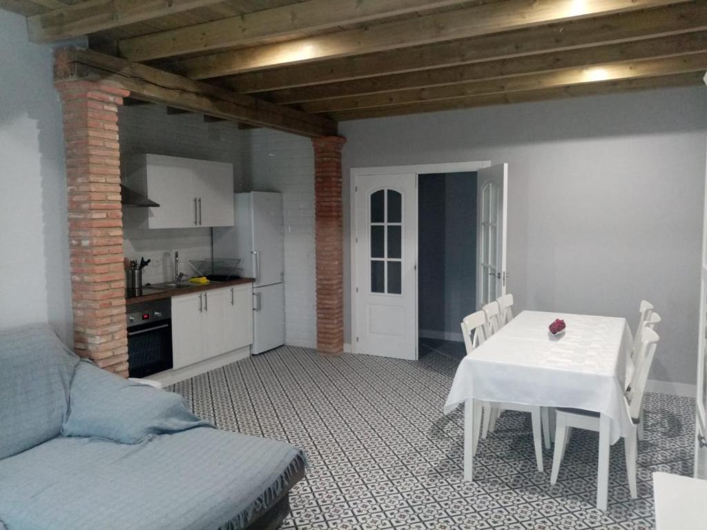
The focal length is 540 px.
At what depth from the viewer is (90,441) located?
2842 mm

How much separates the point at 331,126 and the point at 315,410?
10.4 ft

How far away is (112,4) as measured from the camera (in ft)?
9.98

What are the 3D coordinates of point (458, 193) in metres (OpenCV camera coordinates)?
(1.35, -0.92, 6.98)

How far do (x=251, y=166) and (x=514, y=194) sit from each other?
3.26 m

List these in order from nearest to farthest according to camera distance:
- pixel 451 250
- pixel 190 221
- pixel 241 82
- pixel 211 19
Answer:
pixel 211 19, pixel 241 82, pixel 190 221, pixel 451 250

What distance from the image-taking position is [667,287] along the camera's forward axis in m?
4.88

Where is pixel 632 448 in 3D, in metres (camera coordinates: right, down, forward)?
(1.58, 1.04, 3.07)

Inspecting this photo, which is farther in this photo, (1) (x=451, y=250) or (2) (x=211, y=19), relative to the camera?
(1) (x=451, y=250)

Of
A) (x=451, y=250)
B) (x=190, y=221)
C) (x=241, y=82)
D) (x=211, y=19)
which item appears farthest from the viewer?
(x=451, y=250)

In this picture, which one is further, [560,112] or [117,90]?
[560,112]

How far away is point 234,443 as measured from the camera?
282 centimetres

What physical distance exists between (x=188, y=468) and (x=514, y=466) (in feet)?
6.83

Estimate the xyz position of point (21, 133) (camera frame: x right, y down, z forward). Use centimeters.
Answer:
(-209, -83, 343)

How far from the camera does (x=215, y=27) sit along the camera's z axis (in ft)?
11.1

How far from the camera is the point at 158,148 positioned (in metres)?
5.62

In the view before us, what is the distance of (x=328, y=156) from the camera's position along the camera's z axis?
6.10 m

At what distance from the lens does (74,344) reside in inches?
144

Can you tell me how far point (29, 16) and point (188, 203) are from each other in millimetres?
2323

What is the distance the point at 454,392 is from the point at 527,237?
264 centimetres

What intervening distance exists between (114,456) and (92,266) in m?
1.38

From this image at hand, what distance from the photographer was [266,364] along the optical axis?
19.5 feet

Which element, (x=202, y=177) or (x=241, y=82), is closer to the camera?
(x=241, y=82)
